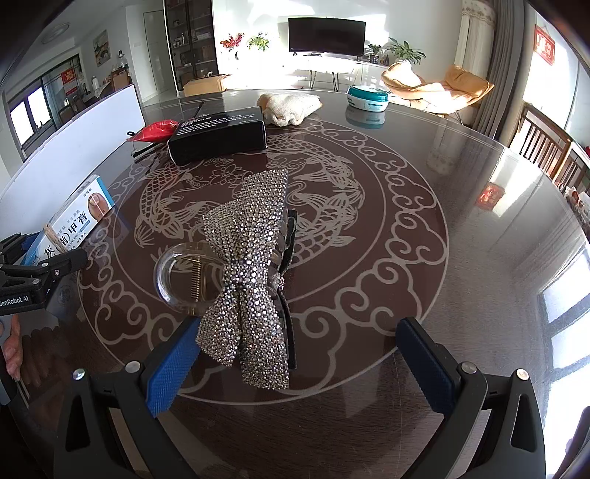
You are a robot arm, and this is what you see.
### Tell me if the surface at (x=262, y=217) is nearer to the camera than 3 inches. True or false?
false

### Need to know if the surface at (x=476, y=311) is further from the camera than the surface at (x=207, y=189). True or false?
false

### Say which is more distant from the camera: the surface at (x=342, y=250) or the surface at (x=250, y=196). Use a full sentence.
Between the surface at (x=250, y=196) and the surface at (x=342, y=250), the one that lies farther from the camera is the surface at (x=342, y=250).

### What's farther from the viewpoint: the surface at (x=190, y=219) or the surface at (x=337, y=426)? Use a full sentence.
Of the pair the surface at (x=190, y=219) and the surface at (x=337, y=426), the one farther out is the surface at (x=190, y=219).

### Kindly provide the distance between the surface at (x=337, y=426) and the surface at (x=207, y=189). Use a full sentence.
The vector from the surface at (x=337, y=426) to the surface at (x=207, y=189) has a length of 7.7 inches.

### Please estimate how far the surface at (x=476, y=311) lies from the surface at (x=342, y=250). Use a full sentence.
A straight line from the surface at (x=476, y=311) to the surface at (x=342, y=250) would be 4.1 inches long.

